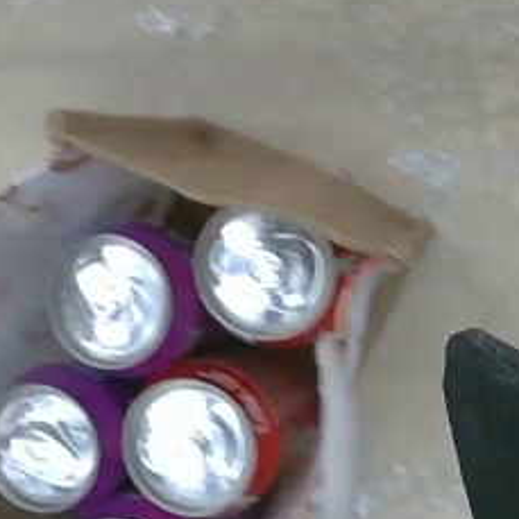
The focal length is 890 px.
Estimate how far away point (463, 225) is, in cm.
42.9
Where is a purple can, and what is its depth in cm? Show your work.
Pixel: (128, 309)
Endpoints: (100, 231), (150, 372)
Size in the image = sqrt((150 - 100)**2 + (372 - 231)**2) = 150 px
Real size ~ 6.0 cm
Depth = focal length * real size / size in the image = 890 * 6.0 / 150 = 35.6 cm
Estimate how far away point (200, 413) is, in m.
0.35
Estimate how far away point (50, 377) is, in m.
0.38
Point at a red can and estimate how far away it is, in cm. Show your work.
Pixel: (223, 422)
Endpoints: (220, 354), (220, 515)
Size in the image = 515 - 354 = 161 px
Real size ~ 6.3 cm
Depth = focal length * real size / size in the image = 890 * 6.3 / 161 = 34.8 cm
